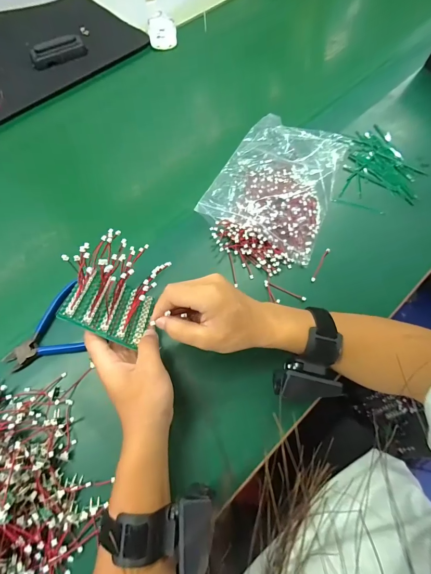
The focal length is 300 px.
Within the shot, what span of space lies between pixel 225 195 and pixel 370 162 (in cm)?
24.1

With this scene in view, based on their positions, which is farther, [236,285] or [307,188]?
[307,188]

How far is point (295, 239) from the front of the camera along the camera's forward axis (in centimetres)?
41.0

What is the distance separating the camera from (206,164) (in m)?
0.72

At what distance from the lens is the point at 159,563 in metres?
0.25

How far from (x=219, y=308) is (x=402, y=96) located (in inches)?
22.37

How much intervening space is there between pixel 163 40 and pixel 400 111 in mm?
496

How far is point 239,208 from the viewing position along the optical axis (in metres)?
0.42

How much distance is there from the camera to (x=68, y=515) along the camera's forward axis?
0.29 meters

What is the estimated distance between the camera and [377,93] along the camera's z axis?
551mm

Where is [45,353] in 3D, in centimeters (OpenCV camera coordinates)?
(-20.8, 8.1, 36.2)

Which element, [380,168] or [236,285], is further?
[380,168]

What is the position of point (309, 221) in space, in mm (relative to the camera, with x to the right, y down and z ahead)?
(135, -94, 424)

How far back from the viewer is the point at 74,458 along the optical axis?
0.32 meters

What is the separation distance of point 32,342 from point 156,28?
0.69 m

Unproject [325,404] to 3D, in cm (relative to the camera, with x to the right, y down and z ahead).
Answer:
(19.9, 21.2, 53.4)

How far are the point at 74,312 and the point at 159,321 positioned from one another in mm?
85

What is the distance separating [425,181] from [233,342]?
417 millimetres

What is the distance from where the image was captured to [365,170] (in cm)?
47.2

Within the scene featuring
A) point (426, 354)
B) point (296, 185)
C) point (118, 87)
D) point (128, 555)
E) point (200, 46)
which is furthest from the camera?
point (200, 46)

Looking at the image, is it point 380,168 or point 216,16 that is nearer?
point 380,168

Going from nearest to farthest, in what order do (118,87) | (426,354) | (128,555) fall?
1. (128,555)
2. (426,354)
3. (118,87)

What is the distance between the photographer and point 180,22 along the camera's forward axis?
25.38 inches
